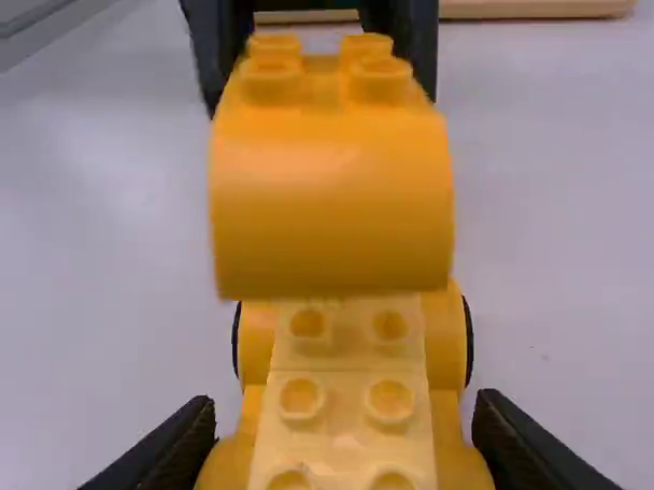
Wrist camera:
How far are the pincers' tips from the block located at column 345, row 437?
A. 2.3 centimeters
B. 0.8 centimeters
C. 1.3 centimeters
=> A
